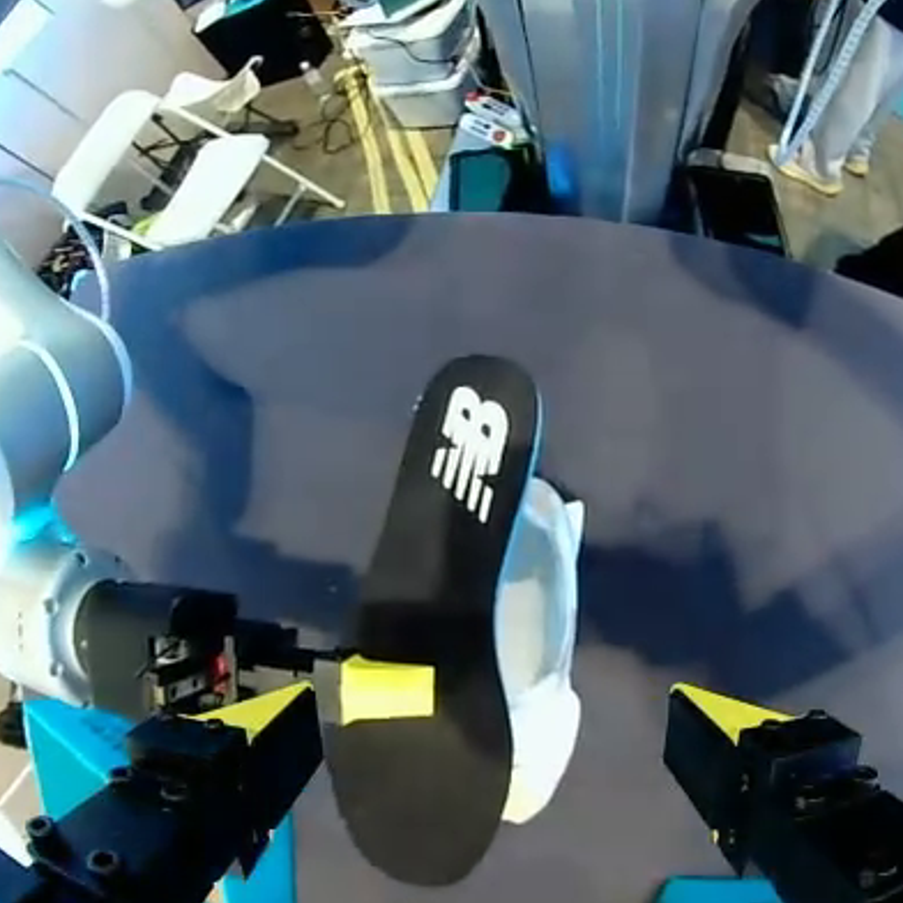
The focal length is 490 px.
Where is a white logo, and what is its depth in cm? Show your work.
Position in the image: (477, 422)
Opposite edges: (443, 447), (499, 460)
Size in the image = sqrt((499 - 443)^2 + (460 - 447)^2) = 57 px
Physical size: about 2.6 cm
Depth = focal length * physical size / size in the image = 490 * 2.6 / 57 = 22.4 cm
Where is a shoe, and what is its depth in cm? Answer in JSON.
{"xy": [788, 169], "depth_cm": 108.6}
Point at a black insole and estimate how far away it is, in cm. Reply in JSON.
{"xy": [420, 784], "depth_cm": 19.3}
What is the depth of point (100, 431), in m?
0.249
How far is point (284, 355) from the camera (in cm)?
46.6
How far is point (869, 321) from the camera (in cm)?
37.1
